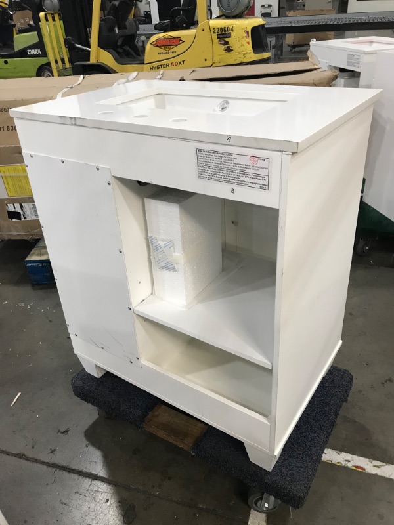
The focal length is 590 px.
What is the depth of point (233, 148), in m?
1.261
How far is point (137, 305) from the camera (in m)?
1.686
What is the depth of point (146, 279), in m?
1.699
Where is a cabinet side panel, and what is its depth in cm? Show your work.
Position in the image: (316, 263)
Endpoints: (279, 452), (345, 124)
Apparent size = √((345 - 279)² + (452 - 124)²) = 335 px
Physical size ≈ 85.0 cm
Depth = focal length × physical size / apparent size = 590 × 85.0 / 335 = 149.7 cm
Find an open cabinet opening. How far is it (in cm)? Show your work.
Position in the image: (217, 310)
Endpoints: (155, 186), (256, 412)
Apparent size = √((256 - 155)² + (412 - 186)²) = 248 px
Physical size ≈ 72.8 cm
Depth = focal length × physical size / apparent size = 590 × 72.8 / 248 = 173.2 cm
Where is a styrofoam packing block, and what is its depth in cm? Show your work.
Position in the image: (183, 243)
Endpoints: (182, 190), (184, 306)
Apparent size = √((184 - 182)² + (306 - 190)²) = 116 px
Physical size ≈ 32.0 cm
Depth = focal length × physical size / apparent size = 590 × 32.0 / 116 = 162.8 cm
